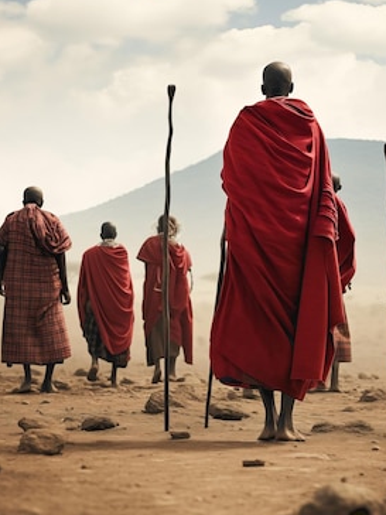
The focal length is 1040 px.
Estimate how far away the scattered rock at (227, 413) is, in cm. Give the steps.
Opposite edges: (209, 411), (249, 415)
Physical size ≈ 32.5 cm
Size in pixels = √((249 - 209)² + (415 - 411)²) = 40 px
Depth = focal length · physical size / size in pixels = 1040 · 32.5 / 40 = 845.0 cm
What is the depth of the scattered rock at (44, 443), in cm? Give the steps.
Opposite edges: (18, 441), (65, 445)
Physical size ≈ 27.0 cm
Size in pixels = √((65 - 18)² + (445 - 441)²) = 47 px
Depth = focal length · physical size / size in pixels = 1040 · 27.0 / 47 = 597.4 cm
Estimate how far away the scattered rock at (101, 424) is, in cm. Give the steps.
Opposite edges: (79, 426), (118, 423)
Physical size ≈ 28.0 cm
Size in pixels = √((118 - 79)² + (426 - 423)²) = 39 px
Depth = focal length · physical size / size in pixels = 1040 · 28.0 / 39 = 746.7 cm
